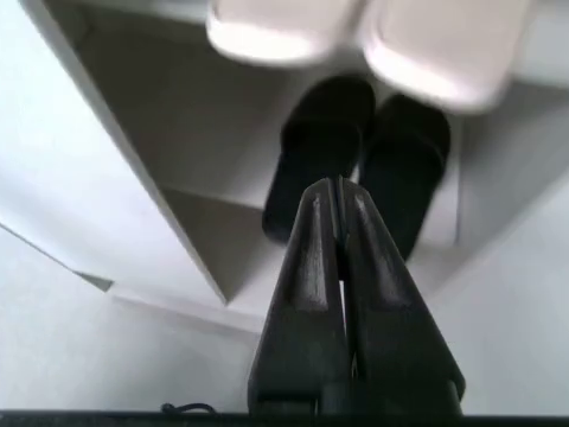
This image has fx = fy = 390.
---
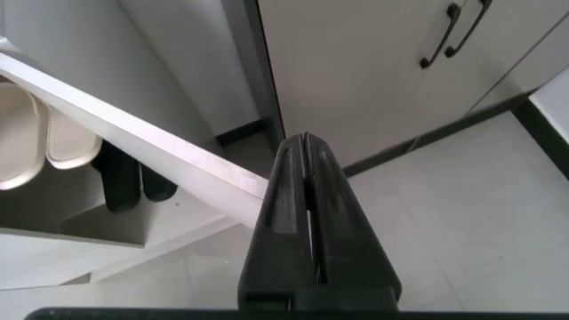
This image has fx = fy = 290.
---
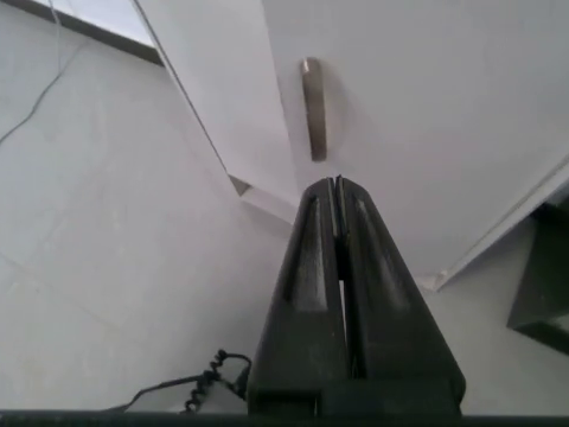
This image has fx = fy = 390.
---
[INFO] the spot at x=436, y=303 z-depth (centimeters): 81
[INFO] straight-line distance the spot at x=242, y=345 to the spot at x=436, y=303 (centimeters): 43
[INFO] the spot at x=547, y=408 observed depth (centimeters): 71
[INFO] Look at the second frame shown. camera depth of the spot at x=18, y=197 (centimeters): 65
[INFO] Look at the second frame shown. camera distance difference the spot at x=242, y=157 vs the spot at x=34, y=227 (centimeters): 55
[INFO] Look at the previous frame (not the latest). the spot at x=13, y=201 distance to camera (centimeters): 64
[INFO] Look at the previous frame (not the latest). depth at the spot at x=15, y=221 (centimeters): 63
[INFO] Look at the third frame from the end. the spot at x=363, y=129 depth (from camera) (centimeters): 33
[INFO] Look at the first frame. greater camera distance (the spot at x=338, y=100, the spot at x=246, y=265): spot at x=246, y=265
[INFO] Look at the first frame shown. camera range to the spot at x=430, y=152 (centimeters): 32
